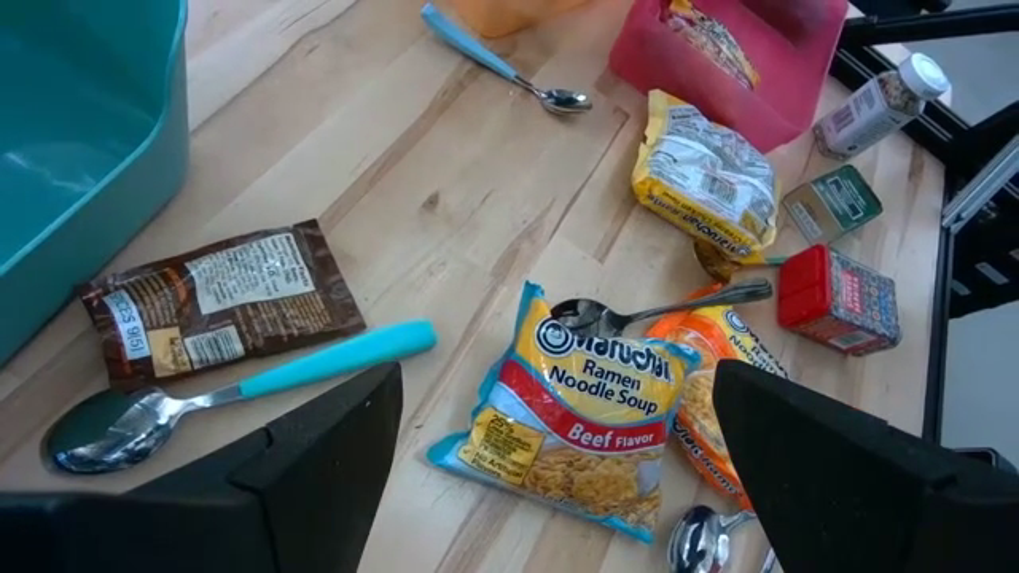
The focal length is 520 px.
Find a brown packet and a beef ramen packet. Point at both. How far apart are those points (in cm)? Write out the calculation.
Brown packet: pixel (242, 300), depth ≈ 27.8 cm
Beef ramen packet: pixel (561, 443), depth ≈ 27.9 cm
Offset in the image plane ≈ 18.9 cm
Depth offset = 27.9 - 27.8 = 0.1 cm
Total distance = √(offset in the image plane² + depth offset²) = √(18.9² + 0.1²) = 18.9 cm
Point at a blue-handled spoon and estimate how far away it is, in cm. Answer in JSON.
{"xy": [115, 428], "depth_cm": 23.8}
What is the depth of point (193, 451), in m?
0.255
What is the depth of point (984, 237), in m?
0.668
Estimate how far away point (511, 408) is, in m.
0.278
